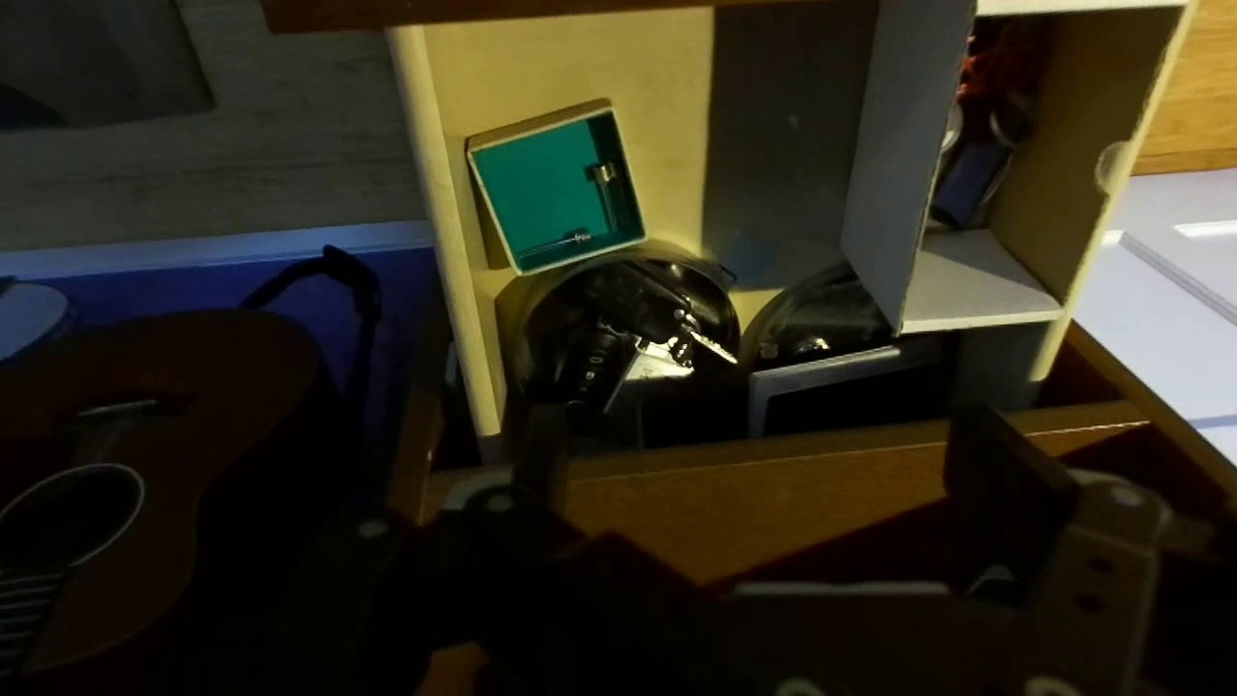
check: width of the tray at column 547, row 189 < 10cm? Yes.
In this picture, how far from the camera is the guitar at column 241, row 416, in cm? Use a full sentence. The camera is separated from the guitar at column 241, row 416 by 70.8cm.
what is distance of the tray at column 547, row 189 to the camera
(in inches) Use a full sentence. The camera sees the tray at column 547, row 189 at a depth of 13.8in.
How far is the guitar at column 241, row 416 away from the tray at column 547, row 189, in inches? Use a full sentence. The tray at column 547, row 189 lies at a distance from the guitar at column 241, row 416 of about 20.4in.
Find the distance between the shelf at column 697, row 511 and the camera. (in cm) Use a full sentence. From the viewpoint of this photo, the shelf at column 697, row 511 is 33.7cm away.
